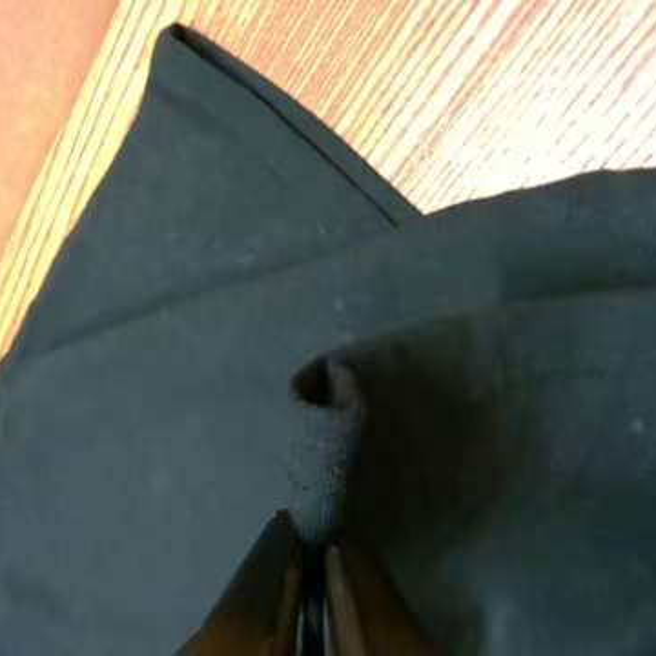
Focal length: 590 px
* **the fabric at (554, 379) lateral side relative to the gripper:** Right
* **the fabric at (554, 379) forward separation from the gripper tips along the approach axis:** 3.2 in
